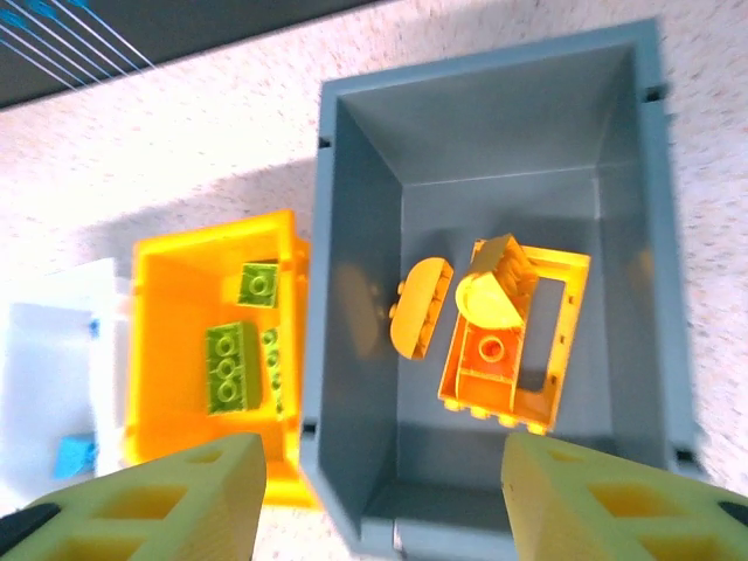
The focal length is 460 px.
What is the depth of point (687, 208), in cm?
27.1
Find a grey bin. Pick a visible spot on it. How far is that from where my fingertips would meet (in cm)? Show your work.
Where the fingertips would meet: at (382, 455), depth ≈ 9.3 cm
Grey bin: at (352, 234), depth ≈ 24.0 cm
Ahead = object depth − fingertip depth = 24.0 − 9.3 = 14.7 cm
Right of the fingertips ≈ -1.4 cm
Down from the fingertips ≈ -6.1 cm
Straight-line distance = √(ahead² + right² + down²) = √(14.7² + (-1.4)² + (-6.1)²) = 16.0 cm
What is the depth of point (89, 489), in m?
0.067
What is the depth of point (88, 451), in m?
0.348
